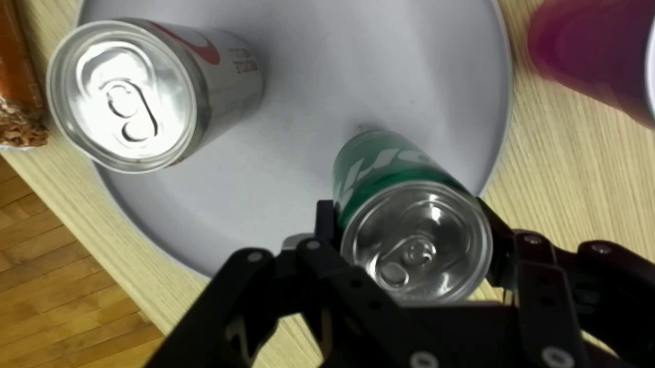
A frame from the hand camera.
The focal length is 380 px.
depth of the surface at <397, 125>
A) 12.4 cm
B) 24.2 cm
B) 24.2 cm
Between the surface at <418, 239> and the surface at <204, 31>, which is at greater depth?
A) the surface at <418, 239>
B) the surface at <204, 31>
B) the surface at <204, 31>
What depth does the camera see the surface at <190, 161> at?
A) 10.7 cm
B) 16.4 cm
C) 25.2 cm
C) 25.2 cm
Relative to the camera, is the surface at <588, 199> farther off than the surface at <181, 19>?
A) No
B) Yes
B) Yes
What distance is the surface at <439, 64> from the camera at?
A) 15.6 cm
B) 10.6 cm
C) 22.8 cm
D) 33.4 cm
C) 22.8 cm
Find the real distance, not the image one, between the surface at <190, 161> and the surface at <204, 31>.
A) 10.0 cm
B) 18.3 cm
A) 10.0 cm
